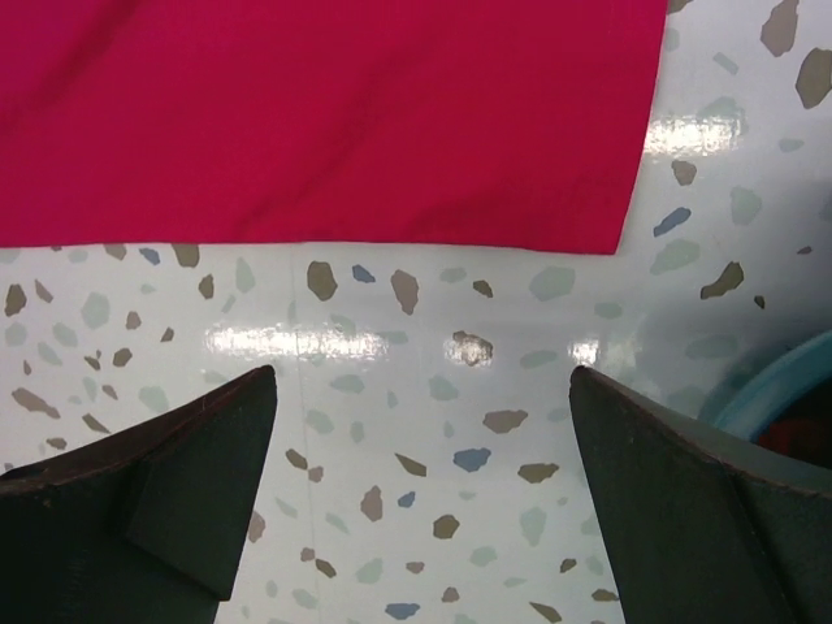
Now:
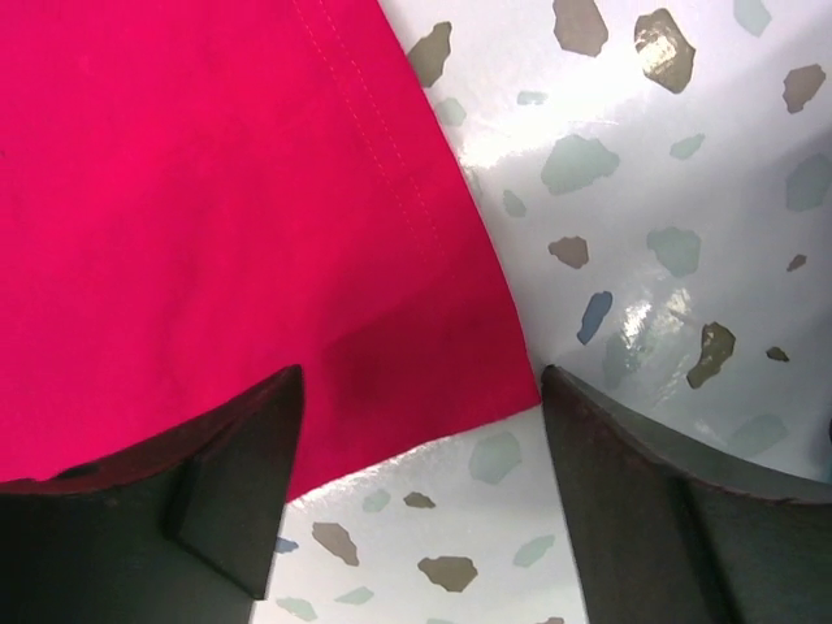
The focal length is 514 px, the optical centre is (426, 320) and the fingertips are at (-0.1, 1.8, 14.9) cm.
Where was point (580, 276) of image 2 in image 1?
[679, 191]
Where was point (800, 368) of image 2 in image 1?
[763, 315]
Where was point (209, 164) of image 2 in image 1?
out of view
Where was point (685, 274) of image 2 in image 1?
[739, 224]
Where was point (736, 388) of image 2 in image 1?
[722, 310]
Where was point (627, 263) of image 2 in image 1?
[711, 198]
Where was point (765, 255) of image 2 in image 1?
[789, 236]
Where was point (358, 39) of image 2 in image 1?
out of view
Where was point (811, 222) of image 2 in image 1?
[827, 230]
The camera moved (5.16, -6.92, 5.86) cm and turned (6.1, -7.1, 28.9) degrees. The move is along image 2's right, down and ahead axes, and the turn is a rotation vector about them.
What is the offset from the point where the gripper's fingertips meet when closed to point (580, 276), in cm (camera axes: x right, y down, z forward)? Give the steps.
Same point in image 1: (679, 191)
Lens distortion: small
Without the rotation = (679, 191) rotated by (-6.1, 7.1, -28.9) degrees = (665, 116)
Parallax in y = 116 - 276 = -160 px
Pixels from centre = 116 - 320 = -204 px
Depth = (focal length × move down - pixels from centre × move ahead) / parallax = (514 × (-6.92) - (-204) × 5.86) / (-160) = (-3556.88 - (-1195.44)) / (-160) = -2361.44 / (-160) = 14.8 cm
Right of the camera = (x - centre x) × depth / focal length = (580 - 426) × 14.8 / 514 = 4.4 cm
Down from the camera = (y - centre y) × depth / focal length = (276 - 320) × 14.8 / 514 = -1.3 cm
From the fingertips = (right, down, depth) - fingertips = (4.4, -1.3, 14.8) - (-0.1, 1.8, 14.9) = (4.5, -3.1, -0.1) cm
Is that point where the fingertips would close? no
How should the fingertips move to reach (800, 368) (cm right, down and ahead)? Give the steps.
Same point in image 1: (763, 315)
Lens distortion: small
Without the rotation = (763, 315) rotated by (-6.1, 7.1, -28.9) degrees = (819, 178)
Parallax in y = 178 - 368 = -190 px
Pixels from centre = 178 - 320 = -142 px
Depth = (focal length × move down - pixels from centre × move ahead) / parallax = (514 × (-6.92) - (-142) × 5.86) / (-190) = (-3556.88 - (-832.12)) / (-190) = -2724.76 / (-190) = 14.3 cm
Right of the camera ≈ 10.6 cm
Down from the camera ≈ 1.4 cm
From the fingertips = (right, down, depth) - fingertips = (10.6, 1.4, 14.3) - (-0.1, 1.8, 14.9) = (10.7, -0.4, -0.6) cm
Is that point where the fingertips would close? no
